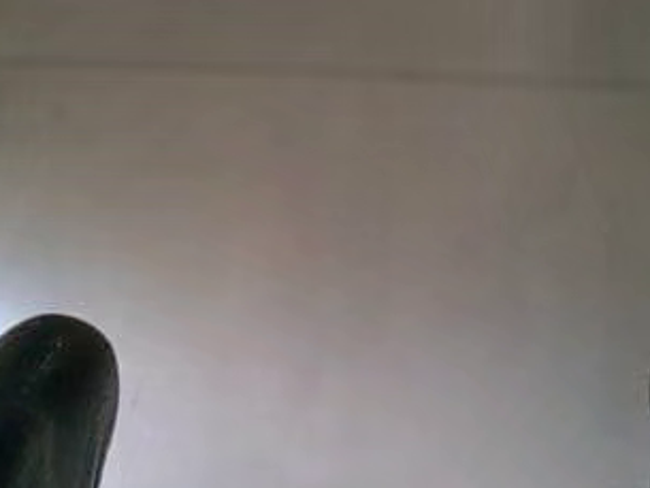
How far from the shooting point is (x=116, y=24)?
2.517 feet

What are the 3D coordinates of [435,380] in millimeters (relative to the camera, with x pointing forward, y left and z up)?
(572, -73, -91)

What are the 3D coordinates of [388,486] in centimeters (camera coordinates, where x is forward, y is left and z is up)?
(56.9, -4.3, -16.2)

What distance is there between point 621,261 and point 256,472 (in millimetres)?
280

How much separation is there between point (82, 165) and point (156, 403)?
224mm

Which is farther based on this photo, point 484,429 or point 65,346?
point 484,429

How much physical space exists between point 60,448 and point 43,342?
0.02 metres

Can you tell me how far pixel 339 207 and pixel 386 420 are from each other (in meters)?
0.15

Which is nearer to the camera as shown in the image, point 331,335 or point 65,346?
point 65,346

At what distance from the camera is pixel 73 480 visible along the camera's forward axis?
84 millimetres

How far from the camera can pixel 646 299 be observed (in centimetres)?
54.3

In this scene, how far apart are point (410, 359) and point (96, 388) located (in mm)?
495

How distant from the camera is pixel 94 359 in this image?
9.7 cm

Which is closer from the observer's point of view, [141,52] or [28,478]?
[28,478]

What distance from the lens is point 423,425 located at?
569mm

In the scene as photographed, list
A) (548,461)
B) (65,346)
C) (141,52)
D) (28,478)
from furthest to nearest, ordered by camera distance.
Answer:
(141,52)
(548,461)
(65,346)
(28,478)

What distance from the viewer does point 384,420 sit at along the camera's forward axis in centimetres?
57.6

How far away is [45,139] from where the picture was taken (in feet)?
2.46

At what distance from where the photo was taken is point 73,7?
0.78 m

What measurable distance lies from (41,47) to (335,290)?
0.36 m

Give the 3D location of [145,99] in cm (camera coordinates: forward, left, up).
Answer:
(73.7, 14.8, 11.9)

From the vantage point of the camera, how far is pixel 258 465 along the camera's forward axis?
59.4cm

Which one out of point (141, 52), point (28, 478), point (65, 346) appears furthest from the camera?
point (141, 52)
